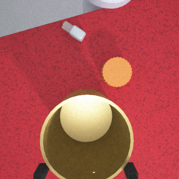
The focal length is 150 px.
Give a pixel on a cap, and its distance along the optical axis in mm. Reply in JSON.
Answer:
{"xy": [116, 72], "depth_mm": 222}

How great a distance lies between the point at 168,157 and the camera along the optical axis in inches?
10.05

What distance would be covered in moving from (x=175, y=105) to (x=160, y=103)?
0.082ft

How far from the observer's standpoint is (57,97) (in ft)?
0.80

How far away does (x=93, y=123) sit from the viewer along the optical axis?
244 millimetres

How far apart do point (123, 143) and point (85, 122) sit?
90 millimetres

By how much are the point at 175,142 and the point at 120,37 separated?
19.7cm

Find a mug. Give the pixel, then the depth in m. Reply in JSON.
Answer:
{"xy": [86, 137], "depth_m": 0.245}

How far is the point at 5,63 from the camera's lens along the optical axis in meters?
0.24

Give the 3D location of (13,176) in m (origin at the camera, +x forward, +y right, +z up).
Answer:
(0.249, -0.125, -0.144)

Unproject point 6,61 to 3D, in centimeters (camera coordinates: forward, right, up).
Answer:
(23.7, -13.0, 4.4)

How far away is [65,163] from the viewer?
168mm

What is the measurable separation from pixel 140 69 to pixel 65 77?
0.12 metres

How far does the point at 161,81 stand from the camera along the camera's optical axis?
247mm

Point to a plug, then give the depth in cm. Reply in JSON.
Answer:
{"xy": [73, 31], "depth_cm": 22.4}

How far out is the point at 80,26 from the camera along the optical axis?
0.778 ft

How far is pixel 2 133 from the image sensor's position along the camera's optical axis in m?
0.24
